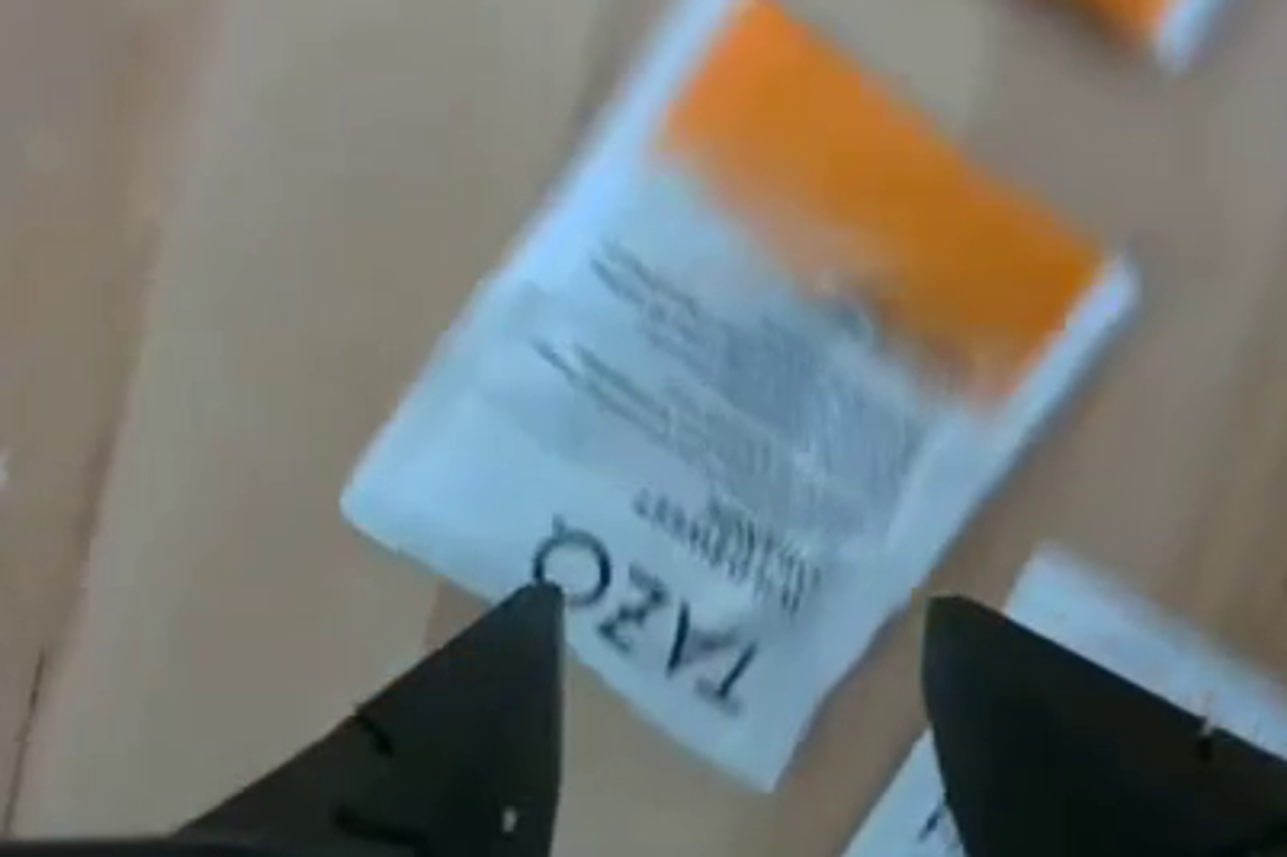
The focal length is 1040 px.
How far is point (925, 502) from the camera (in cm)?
13.8
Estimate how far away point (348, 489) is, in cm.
13.6
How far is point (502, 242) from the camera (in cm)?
13.2
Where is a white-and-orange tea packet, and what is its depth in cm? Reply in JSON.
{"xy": [733, 418], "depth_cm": 13.4}
